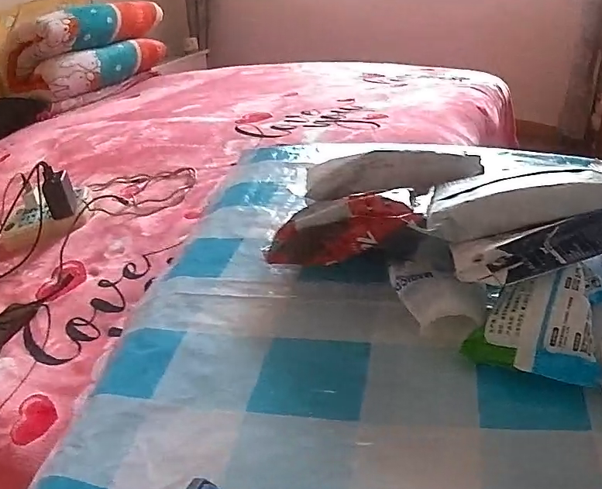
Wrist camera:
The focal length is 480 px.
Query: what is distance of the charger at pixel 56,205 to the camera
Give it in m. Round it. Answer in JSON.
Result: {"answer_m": 0.70}
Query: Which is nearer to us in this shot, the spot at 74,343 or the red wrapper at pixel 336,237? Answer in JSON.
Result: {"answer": "red wrapper at pixel 336,237"}
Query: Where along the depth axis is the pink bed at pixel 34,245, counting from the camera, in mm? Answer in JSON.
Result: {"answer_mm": 686}
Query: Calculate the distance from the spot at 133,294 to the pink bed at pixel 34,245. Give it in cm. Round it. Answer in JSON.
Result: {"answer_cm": 30}
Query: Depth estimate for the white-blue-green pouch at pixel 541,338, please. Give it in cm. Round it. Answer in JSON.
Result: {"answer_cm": 21}
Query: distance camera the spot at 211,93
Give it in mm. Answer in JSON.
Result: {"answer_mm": 1464}
